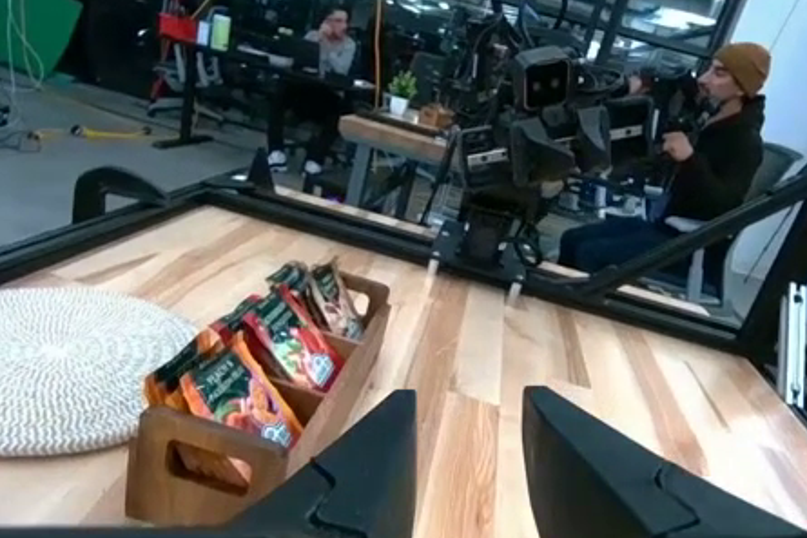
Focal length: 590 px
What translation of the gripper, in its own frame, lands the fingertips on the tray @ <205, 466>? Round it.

You'd move 11 centimetres to the left, 11 centimetres down and 14 centimetres forward.

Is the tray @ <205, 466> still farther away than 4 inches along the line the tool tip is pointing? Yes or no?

Yes

